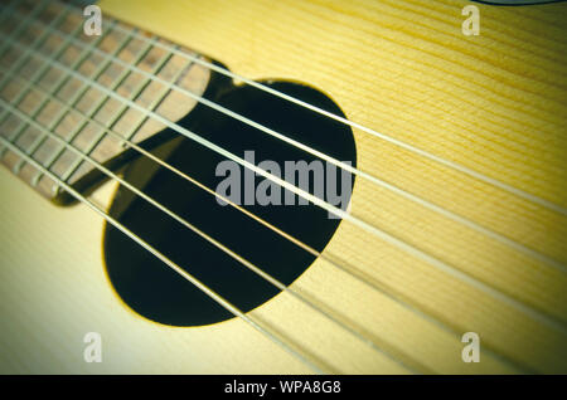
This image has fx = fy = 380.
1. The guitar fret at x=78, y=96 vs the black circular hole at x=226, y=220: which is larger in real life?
The black circular hole.
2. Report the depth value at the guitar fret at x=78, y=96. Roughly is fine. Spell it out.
Thirteen centimetres.
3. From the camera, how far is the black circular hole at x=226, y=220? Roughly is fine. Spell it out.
Fourteen centimetres.
